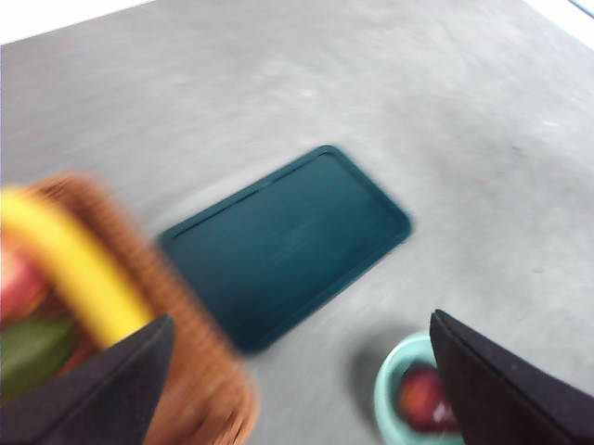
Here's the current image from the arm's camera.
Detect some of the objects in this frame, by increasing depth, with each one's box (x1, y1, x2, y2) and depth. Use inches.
- red apple: [0, 239, 47, 324]; 13.4 in
- brown basket: [30, 175, 258, 445]; 13.9 in
- yellow banana: [2, 189, 154, 349]; 14.2 in
- red apple: [396, 364, 458, 433]; 14.3 in
- light green bowl: [374, 333, 464, 445]; 15.9 in
- dark green tray: [161, 146, 411, 351]; 17.8 in

